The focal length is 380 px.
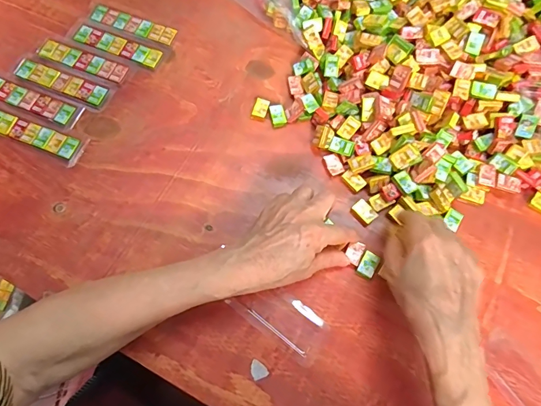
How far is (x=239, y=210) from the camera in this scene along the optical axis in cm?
41.7

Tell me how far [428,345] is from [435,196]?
0.570 ft

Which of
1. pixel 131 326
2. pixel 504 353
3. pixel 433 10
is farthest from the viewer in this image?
pixel 433 10

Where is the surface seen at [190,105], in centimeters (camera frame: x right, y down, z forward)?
(-9.9, -12.1, 45.9)

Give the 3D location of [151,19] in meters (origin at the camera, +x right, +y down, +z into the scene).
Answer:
(-0.159, -0.246, 0.491)

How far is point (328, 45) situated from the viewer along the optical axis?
1.562 feet

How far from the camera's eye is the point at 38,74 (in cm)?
45.6

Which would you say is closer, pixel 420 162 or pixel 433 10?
pixel 420 162

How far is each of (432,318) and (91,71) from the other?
1.525ft

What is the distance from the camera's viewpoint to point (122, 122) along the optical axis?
1.475 ft

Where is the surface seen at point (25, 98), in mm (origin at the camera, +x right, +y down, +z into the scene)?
(-298, -127, 440)

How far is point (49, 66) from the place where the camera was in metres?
0.466

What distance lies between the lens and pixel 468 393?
284 millimetres

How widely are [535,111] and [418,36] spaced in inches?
6.10

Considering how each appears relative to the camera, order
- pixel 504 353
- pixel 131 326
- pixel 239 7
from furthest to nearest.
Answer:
pixel 239 7, pixel 504 353, pixel 131 326

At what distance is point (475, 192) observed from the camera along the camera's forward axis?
16.89 inches

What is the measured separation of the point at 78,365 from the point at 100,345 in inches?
0.97

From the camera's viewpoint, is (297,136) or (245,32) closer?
(297,136)

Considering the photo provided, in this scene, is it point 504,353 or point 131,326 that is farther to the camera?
point 504,353

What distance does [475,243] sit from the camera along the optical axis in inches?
16.62

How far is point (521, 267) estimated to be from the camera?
41.4 centimetres

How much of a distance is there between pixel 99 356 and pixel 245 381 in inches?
5.42

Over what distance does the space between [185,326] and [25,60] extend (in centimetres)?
38.9
